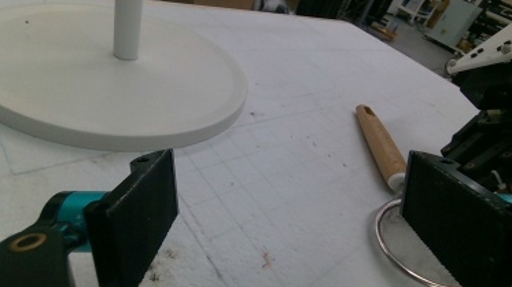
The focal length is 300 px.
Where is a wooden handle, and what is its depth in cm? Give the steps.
Position in the image: (389, 158)
Edges: (370, 152), (391, 141)
Span in pixels = sqrt((391 - 370)^2 + (152 - 141)^2) = 24 px
True span: about 2.0 cm
Depth = focal length * true span / span in pixels = 300 * 2.0 / 24 = 25.0 cm
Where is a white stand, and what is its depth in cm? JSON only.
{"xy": [85, 99], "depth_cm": 19.2}
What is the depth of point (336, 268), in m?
0.169
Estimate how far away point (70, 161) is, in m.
0.166
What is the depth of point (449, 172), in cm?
8.0
